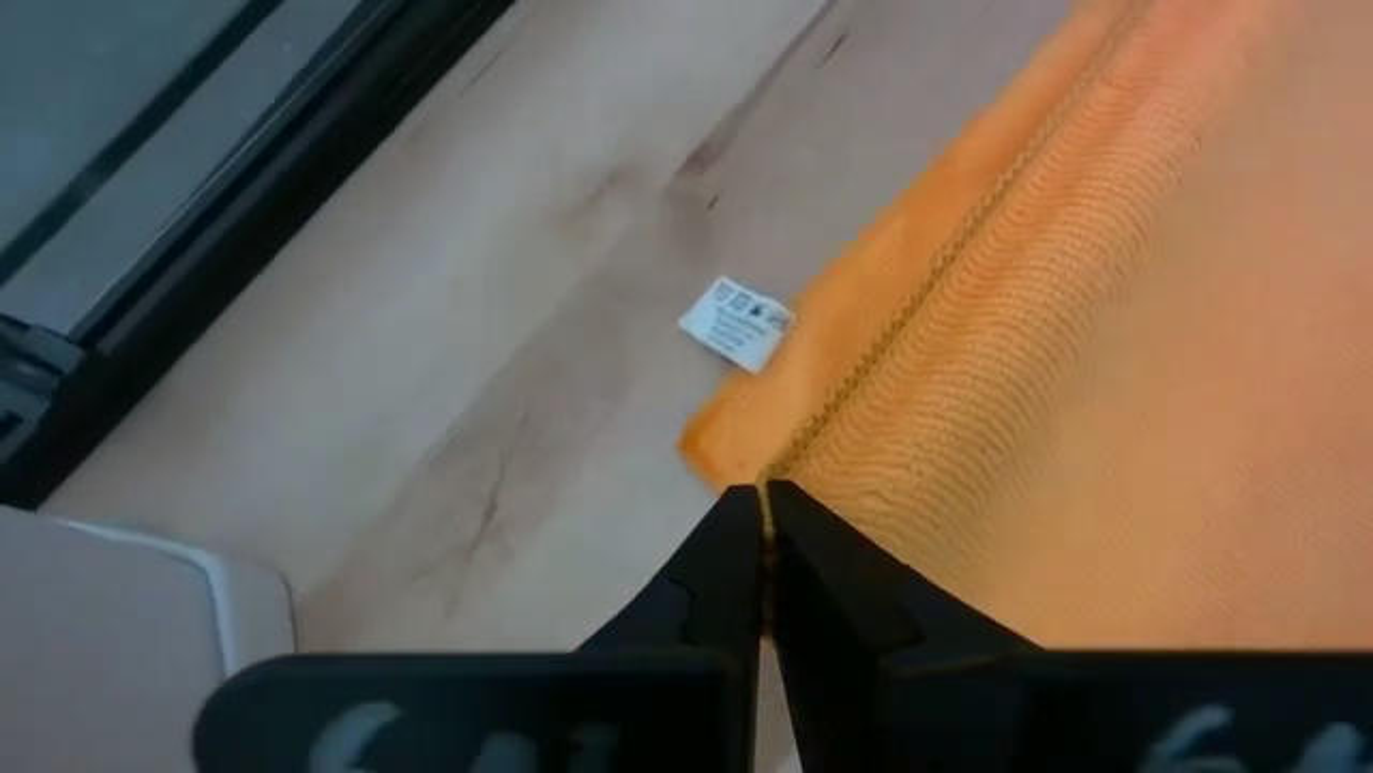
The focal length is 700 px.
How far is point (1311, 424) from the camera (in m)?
0.163
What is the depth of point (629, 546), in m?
0.191
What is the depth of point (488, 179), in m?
0.231
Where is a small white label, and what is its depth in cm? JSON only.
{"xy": [736, 323], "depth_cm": 20.2}
